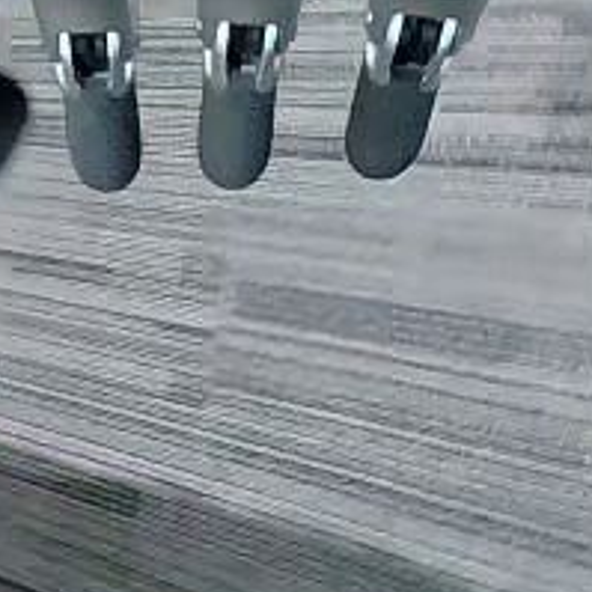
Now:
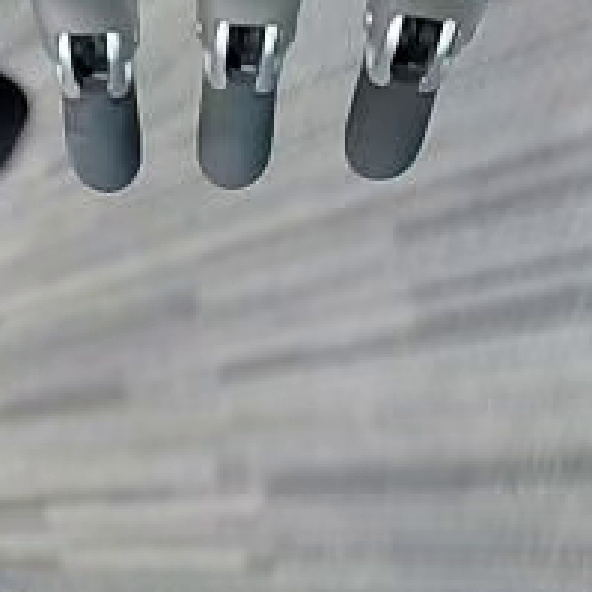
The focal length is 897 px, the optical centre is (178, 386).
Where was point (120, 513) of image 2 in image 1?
[70, 320]
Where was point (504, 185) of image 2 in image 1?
out of view
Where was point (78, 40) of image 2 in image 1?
on the gripper
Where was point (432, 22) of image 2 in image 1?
on the gripper
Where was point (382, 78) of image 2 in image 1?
on the gripper
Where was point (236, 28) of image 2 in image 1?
on the gripper
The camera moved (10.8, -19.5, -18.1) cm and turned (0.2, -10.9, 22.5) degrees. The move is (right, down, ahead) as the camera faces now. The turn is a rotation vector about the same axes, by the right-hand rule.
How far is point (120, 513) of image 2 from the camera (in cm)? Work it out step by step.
In image 1: (70, 320)
Lens distortion: small
Without the rotation = (70, 320) rotated by (-0.2, 10.9, -22.5) degrees = (221, 337)
Disparity in y = 337 - 513 = -176 px
Pixels from centre = 337 - 386 = -49 px
Depth = (focal length * move down - pixels from centre * move ahead) / disparity = (897 * (-19.5) - (-49) * (-18.1)) / (-176) = (-17491.5 - 886.9) / (-176) = -18378.4 / (-176) = 104.4 cm
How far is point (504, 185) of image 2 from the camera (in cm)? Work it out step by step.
In image 1: out of view, so can't triangulate
Estimated depth: about 65.5 cm
